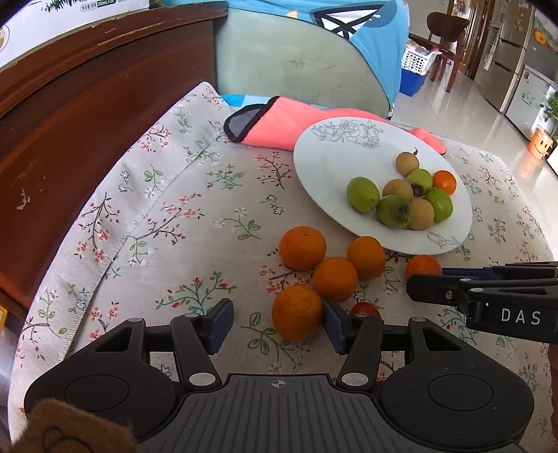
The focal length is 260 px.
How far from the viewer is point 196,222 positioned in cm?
21.4

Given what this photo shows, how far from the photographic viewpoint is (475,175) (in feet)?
1.001

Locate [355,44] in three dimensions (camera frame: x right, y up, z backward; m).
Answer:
(0.117, 0.302, -0.304)

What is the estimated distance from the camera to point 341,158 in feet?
0.872

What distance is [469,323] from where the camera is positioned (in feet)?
0.359

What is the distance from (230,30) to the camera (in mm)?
325

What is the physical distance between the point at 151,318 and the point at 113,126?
0.612ft

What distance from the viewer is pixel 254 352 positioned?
0.503 feet

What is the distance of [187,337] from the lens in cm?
8.3

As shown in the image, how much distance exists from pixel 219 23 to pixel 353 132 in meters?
0.305

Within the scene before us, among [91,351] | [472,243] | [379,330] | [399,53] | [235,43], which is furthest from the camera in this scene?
[235,43]

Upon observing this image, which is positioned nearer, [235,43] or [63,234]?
[63,234]

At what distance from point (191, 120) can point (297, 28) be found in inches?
8.96

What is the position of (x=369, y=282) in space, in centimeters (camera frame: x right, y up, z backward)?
(6.8, -3.1, -18.7)

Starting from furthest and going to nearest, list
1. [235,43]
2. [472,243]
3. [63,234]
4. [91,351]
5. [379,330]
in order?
[235,43] → [472,243] → [63,234] → [379,330] → [91,351]

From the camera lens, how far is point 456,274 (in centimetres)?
16.2

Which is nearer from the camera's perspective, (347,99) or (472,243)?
(472,243)

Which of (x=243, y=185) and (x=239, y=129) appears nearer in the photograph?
(x=243, y=185)

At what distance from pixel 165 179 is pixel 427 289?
0.256 meters

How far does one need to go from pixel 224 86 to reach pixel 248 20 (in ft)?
0.457

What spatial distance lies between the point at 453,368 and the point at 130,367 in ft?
0.309

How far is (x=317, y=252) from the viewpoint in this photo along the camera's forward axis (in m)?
0.179

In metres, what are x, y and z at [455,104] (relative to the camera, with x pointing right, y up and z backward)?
(1.481, 1.148, -1.594)
